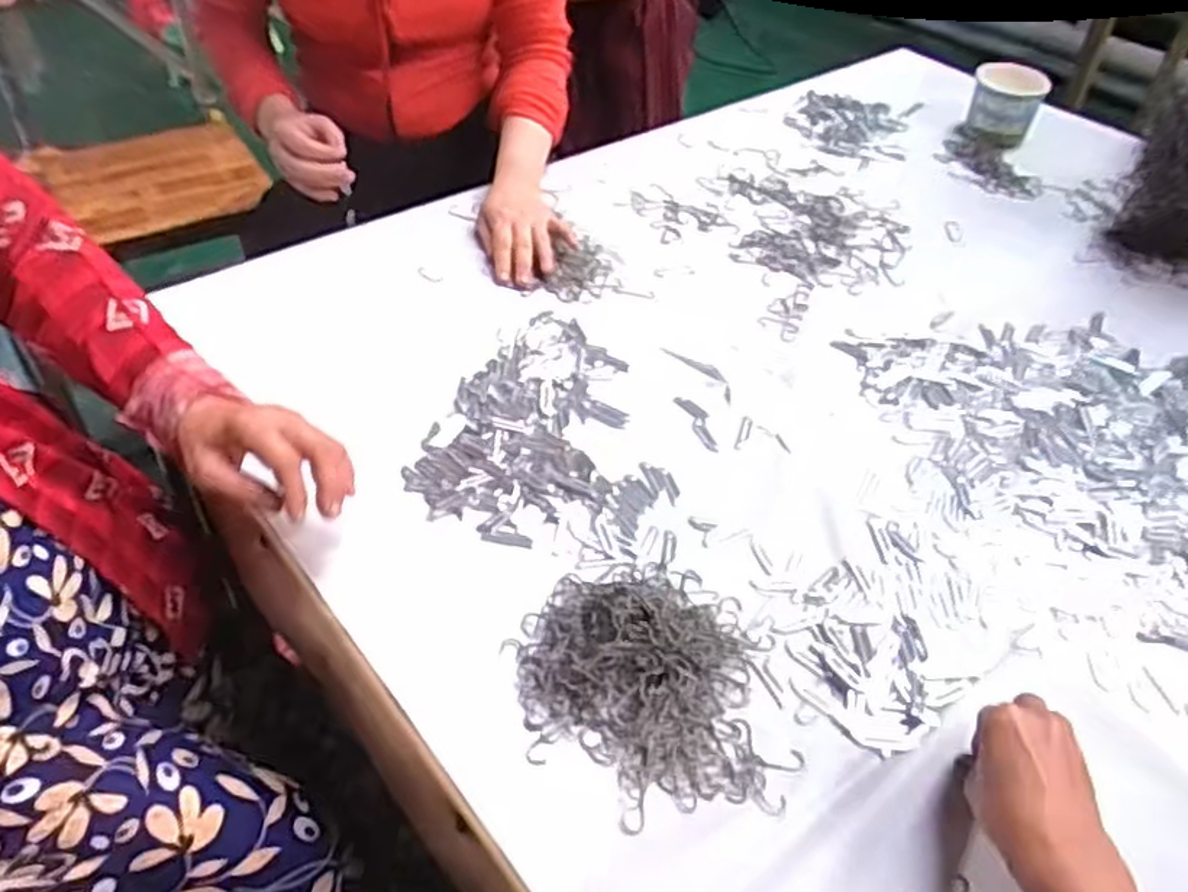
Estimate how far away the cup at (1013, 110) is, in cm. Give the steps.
Edges: (1021, 64), (981, 138)
Physical span: about 10.8 cm
Apparent span = sqrt((1021 - 981)^2 + (138 - 64)^2) = 84 px
Focal length: about 920 px
Distance = focal length * physical span / apparent span = 920 * 10.8 / 84 = 118.3 cm
